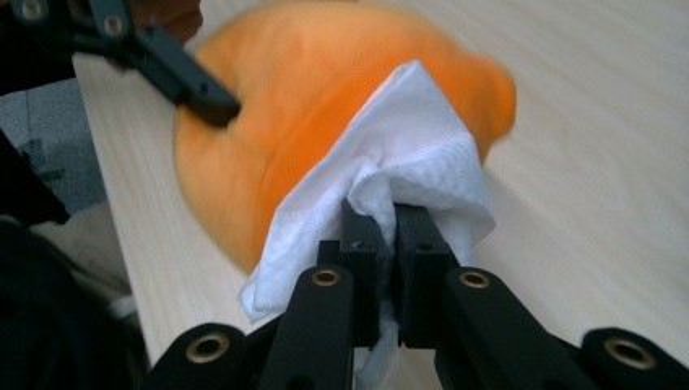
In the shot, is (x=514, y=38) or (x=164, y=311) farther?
(x=514, y=38)

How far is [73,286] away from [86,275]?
3.8 centimetres

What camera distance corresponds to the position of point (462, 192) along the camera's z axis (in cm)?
9.0

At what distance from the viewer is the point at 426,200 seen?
0.299ft

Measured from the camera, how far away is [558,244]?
17.1 centimetres

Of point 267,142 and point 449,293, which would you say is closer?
point 449,293

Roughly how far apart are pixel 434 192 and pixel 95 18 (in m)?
0.13

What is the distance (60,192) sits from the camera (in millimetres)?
1127

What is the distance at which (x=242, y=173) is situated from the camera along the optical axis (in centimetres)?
12.0

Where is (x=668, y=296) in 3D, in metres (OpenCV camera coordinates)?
(0.142, 0.044, 0.153)

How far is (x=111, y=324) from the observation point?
23.3 centimetres

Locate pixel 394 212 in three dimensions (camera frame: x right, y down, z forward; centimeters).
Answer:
(1.3, 0.4, 9.0)

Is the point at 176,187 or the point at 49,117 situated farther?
the point at 49,117

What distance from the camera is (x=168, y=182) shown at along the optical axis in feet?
0.71

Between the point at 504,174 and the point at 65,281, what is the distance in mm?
299

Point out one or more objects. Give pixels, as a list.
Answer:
- white wipe (407, 153)

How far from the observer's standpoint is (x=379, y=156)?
3.63 inches

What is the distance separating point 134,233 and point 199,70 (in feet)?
0.40
